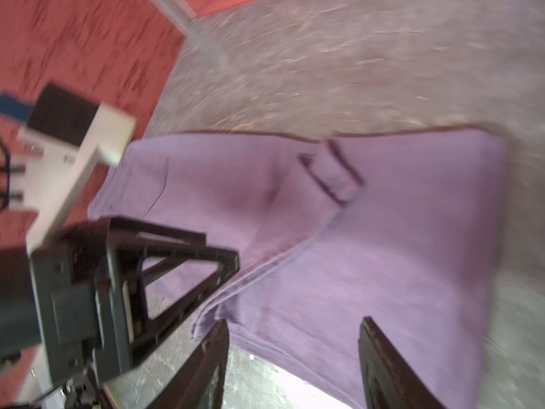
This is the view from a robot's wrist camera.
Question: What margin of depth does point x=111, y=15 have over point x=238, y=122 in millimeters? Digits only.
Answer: 143

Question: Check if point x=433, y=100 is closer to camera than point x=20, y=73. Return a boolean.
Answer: True

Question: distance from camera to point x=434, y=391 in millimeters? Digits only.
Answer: 178

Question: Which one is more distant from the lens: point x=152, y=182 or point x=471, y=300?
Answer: point x=152, y=182

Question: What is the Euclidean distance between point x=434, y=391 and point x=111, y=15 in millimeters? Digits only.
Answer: 809

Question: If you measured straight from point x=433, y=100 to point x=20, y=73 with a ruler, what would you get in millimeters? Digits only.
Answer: 690

